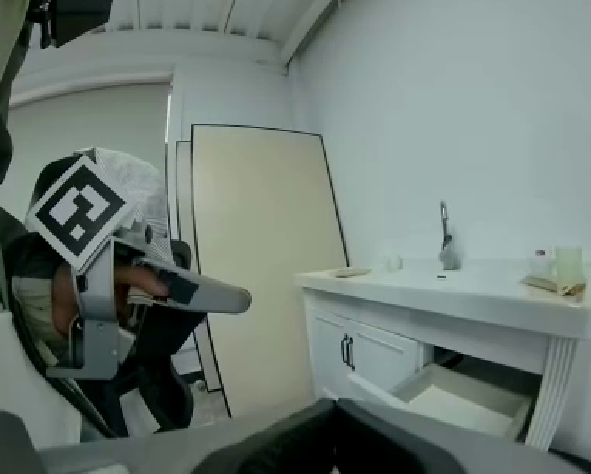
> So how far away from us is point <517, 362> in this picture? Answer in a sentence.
I'd estimate 0.250 metres.
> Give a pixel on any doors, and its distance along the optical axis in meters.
<351, 352>, 0.717 metres
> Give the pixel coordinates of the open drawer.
<466, 402>
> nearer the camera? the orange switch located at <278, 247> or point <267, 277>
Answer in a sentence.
I can't see the orange switch here.
